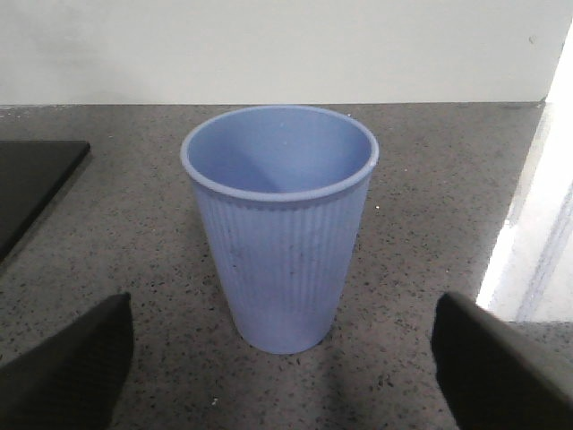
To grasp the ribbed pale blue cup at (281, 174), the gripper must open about 0.070 m.
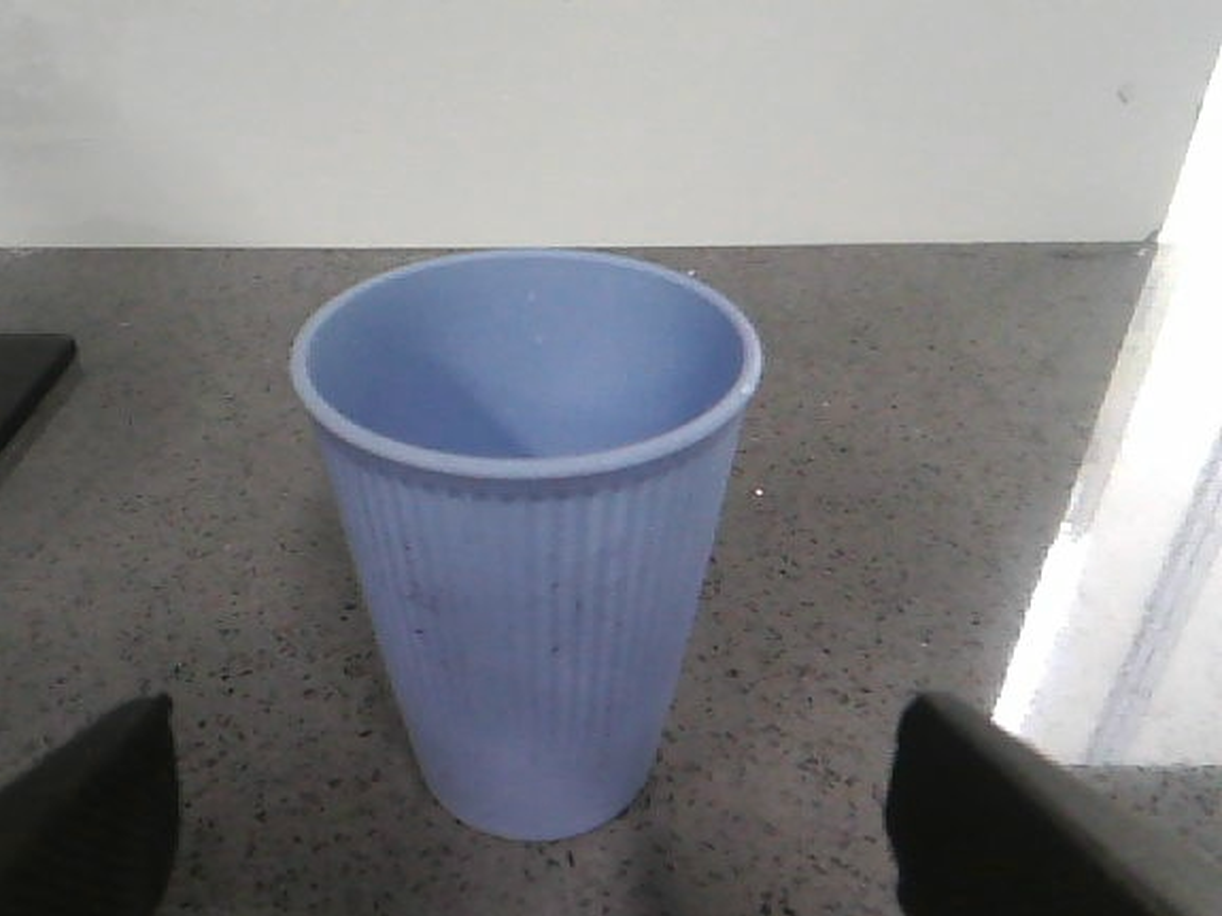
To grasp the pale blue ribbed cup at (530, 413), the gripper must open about 0.069 m.
